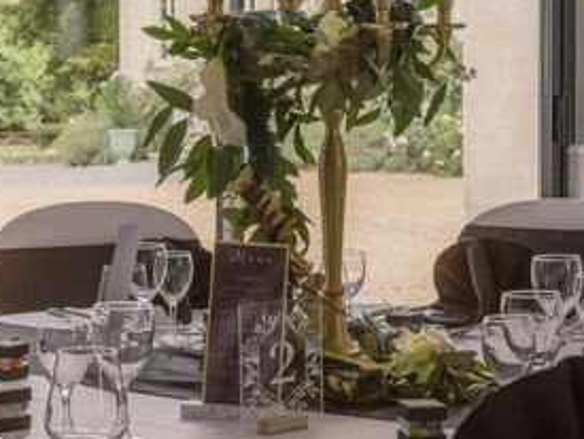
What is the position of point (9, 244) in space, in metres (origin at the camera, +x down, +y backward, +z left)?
(0.05, -2.84, 0.57)

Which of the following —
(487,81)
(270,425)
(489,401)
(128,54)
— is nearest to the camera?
(489,401)

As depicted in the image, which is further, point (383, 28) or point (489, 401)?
point (383, 28)

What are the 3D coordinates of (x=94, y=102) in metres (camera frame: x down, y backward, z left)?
(-0.33, -4.03, 0.56)

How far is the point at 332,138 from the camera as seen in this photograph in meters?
1.91

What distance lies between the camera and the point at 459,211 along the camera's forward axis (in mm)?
4774

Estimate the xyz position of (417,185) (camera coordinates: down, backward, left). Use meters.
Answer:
(-0.11, -4.63, -0.41)

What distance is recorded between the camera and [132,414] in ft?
5.79

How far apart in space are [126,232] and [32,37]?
1921 mm

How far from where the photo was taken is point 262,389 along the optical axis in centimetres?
171

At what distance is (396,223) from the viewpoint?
4.61m

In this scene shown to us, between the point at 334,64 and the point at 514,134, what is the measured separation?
10.8 ft

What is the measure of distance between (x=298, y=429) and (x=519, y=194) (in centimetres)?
345

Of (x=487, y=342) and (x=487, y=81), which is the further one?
(x=487, y=81)

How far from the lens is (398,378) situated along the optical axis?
1819 mm

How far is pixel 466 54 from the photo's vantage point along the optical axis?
16.1 feet

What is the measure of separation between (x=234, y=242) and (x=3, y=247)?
3.81ft

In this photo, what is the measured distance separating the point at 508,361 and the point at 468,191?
3.19m

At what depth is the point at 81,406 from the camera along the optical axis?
1559 mm

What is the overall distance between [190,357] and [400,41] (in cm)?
59

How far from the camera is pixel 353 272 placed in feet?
6.67

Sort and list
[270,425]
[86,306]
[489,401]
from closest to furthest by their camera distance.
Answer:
[489,401] < [270,425] < [86,306]

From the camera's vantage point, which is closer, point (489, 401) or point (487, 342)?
point (489, 401)
